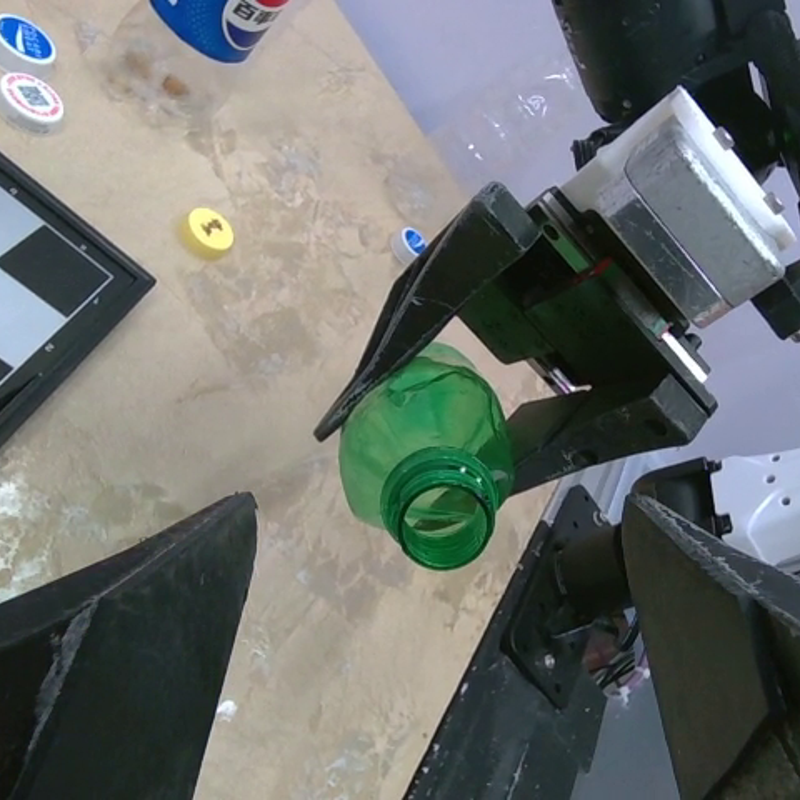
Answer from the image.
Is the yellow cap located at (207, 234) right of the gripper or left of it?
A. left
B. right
A
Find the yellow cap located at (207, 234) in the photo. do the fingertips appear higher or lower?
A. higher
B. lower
B
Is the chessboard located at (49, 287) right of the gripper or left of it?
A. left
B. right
A
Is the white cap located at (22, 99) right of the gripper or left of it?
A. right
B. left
B
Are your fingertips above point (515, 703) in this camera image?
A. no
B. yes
B
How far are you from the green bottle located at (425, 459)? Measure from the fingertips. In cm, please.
2.8 cm
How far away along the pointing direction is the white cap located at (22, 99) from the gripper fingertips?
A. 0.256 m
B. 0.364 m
A
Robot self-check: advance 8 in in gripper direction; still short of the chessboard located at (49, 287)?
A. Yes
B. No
B
